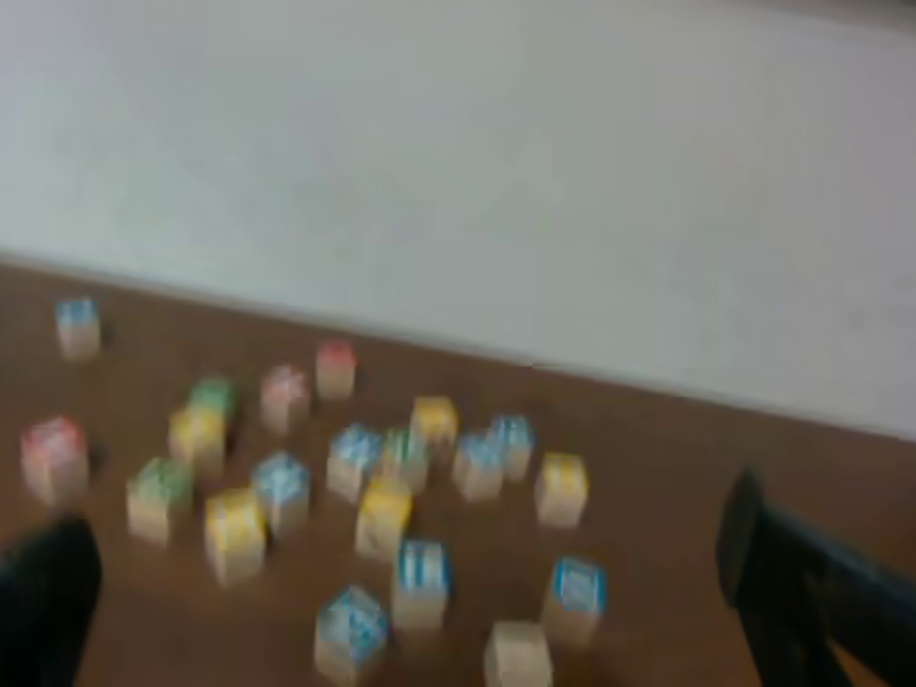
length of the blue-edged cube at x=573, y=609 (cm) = 5.1
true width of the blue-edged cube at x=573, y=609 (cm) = 3.4
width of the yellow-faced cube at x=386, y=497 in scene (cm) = 3.2
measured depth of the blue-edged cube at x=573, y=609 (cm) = 37.1
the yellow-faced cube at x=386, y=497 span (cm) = 5.3
